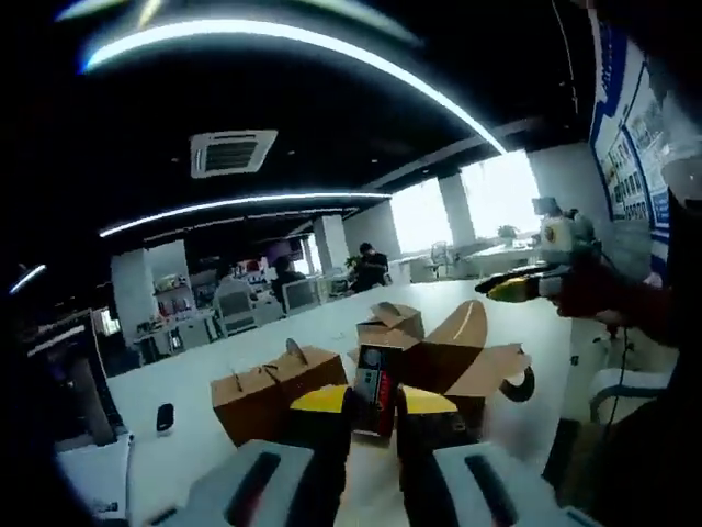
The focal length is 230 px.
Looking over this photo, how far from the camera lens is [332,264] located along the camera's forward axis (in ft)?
18.41

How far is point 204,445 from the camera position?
219 millimetres

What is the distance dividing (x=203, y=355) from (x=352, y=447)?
31.28 inches

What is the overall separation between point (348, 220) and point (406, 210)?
1699 mm

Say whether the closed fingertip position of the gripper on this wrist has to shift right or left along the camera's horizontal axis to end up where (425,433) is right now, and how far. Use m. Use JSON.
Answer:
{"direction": "right", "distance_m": 0.023}

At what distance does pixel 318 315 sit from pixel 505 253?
2031mm

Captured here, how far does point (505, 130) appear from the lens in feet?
8.69

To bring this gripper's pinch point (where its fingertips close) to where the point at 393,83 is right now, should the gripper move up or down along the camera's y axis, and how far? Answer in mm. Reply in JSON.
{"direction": "up", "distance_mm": 2090}

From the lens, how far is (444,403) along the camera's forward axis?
8.7 cm

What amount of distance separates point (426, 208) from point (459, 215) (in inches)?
30.68

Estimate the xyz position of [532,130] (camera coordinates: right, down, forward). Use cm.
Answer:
(287.2, -266.3, 260.0)

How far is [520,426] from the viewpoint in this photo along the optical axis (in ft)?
0.58

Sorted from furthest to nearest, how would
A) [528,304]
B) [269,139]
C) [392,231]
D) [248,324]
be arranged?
[392,231] > [248,324] > [269,139] > [528,304]

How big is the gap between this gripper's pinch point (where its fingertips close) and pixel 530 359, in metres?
0.15

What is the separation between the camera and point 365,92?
1.80 metres

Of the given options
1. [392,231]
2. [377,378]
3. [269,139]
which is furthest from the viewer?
[392,231]

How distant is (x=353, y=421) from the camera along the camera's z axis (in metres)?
0.10

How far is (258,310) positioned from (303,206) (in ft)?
10.09

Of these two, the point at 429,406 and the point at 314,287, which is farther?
the point at 314,287

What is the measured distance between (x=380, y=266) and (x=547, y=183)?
3521 mm

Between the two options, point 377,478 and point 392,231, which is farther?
point 392,231

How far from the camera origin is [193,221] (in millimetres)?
3493

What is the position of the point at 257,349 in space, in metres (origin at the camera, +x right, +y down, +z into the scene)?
(-0.370, 0.224, 0.687)

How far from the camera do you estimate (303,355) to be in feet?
1.01

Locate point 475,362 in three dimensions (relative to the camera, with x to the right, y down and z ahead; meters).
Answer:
(0.108, 0.081, 0.206)

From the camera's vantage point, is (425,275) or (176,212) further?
(425,275)

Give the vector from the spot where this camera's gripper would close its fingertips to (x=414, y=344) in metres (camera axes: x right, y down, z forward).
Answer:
(0.065, 0.033, 0.178)
